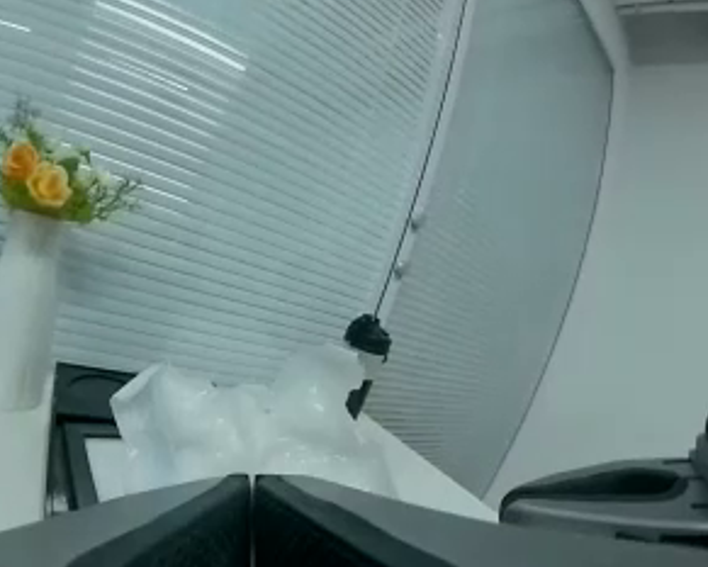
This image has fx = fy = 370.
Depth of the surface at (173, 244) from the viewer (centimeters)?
51.0 centimeters

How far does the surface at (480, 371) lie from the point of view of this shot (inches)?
45.1 inches

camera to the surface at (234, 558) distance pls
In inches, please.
3.2 inches

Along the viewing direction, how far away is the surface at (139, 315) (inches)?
19.4 inches

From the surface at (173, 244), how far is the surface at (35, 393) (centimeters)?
29.3 centimeters

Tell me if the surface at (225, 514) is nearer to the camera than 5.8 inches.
yes

